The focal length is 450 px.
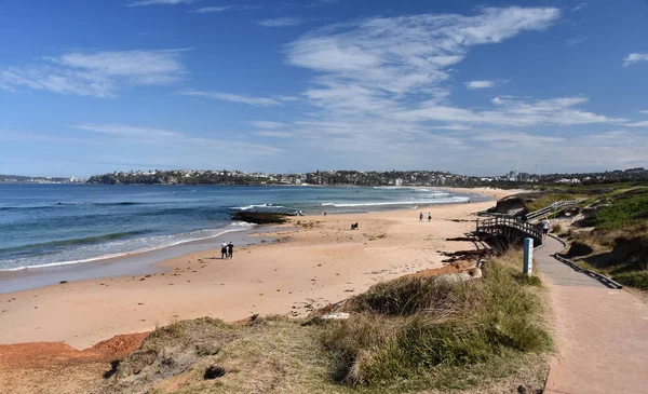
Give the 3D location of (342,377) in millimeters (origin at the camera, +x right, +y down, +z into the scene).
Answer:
(258, 2460, 6156)

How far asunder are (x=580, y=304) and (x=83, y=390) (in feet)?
31.3

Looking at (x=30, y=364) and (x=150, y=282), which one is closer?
(x=30, y=364)

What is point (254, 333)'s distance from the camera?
818cm

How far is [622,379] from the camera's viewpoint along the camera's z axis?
567cm

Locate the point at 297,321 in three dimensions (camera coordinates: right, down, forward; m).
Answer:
(-0.55, 2.56, 9.31)

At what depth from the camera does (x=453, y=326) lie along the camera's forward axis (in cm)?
666

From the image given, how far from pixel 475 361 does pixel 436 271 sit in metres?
9.81

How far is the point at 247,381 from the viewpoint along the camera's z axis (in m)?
5.89

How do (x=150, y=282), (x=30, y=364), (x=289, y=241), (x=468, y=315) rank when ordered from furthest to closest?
(x=289, y=241) > (x=150, y=282) > (x=30, y=364) > (x=468, y=315)

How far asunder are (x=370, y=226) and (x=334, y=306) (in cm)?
3110

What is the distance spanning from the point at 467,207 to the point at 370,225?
2917 centimetres

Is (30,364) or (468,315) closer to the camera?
(468,315)

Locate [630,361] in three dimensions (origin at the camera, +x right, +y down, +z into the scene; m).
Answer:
(4.28, 2.30, 6.31)

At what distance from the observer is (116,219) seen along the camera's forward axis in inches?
1875

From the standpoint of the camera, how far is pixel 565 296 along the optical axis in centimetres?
1029

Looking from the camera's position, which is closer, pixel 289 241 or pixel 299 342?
pixel 299 342

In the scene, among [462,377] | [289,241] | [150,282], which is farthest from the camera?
[289,241]

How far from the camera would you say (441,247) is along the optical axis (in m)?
27.4

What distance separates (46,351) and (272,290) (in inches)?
311

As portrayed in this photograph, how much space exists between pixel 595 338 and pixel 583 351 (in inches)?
32.6

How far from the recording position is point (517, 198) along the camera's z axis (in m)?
52.4

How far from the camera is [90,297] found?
16031 mm
